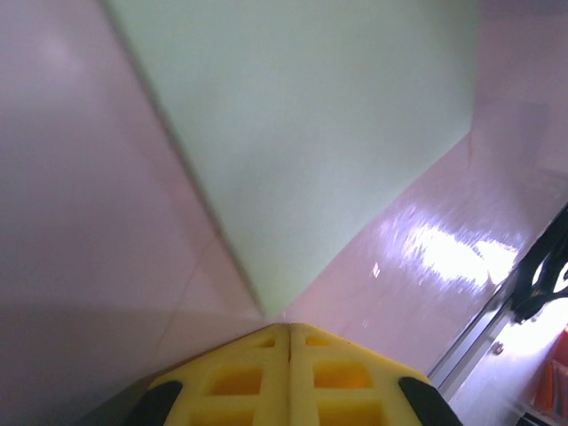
Prompt: Can you estimate how far the paper at (x=311, y=133) is from pixel (x=345, y=78)?
Response: 1.5 cm

Prompt: Can you estimate how far pixel (x=339, y=134) is from pixel (x=513, y=177)?
Response: 13.6 cm

Prompt: Can you estimate how far pixel (x=516, y=78) is from pixel (x=445, y=52)?
Response: 6.0 cm

Prompt: Can you estimate how far pixel (x=377, y=48) is from pixel (x=308, y=247)?
Response: 5.0 cm

Prompt: Give the depth of the paper at (x=311, y=133) relative to the camera.
Response: 7.6 cm

Prompt: Pixel (x=377, y=48) is it farther from camera than pixel (x=513, y=177)? Write 1 for yes and 0 for no.
Response: 0

Prompt: Ranking pixel (x=339, y=134) and pixel (x=516, y=78) by distance from the camera, which comes out farther?
Response: Pixel (x=516, y=78)

